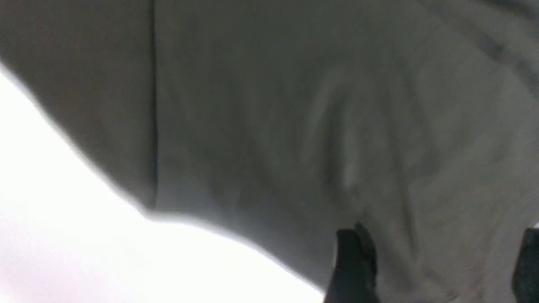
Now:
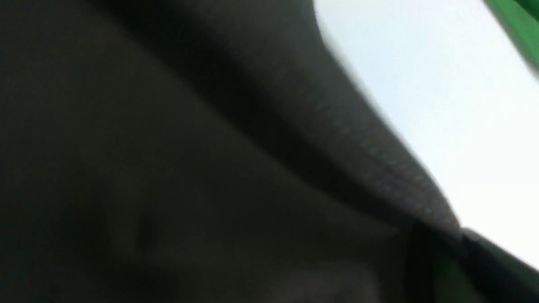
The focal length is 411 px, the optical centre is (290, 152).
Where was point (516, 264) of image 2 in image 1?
on the gripper
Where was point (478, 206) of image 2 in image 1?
out of view
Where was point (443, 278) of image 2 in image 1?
on the gripper
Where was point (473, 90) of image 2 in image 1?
out of view
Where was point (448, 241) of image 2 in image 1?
on the gripper
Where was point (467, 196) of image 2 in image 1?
out of view
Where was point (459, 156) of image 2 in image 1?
out of view
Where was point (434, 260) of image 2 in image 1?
on the gripper
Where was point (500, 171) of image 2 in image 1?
out of view
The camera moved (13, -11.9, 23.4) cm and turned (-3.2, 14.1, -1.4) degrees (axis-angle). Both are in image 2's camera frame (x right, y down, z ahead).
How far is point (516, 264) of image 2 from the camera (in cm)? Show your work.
Same point in image 1: it moves with the camera, so can't triangulate
Depth ≈ 9.0 cm
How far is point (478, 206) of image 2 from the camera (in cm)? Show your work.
Same point in image 1: out of view, so can't triangulate
Depth ≈ 23.5 cm
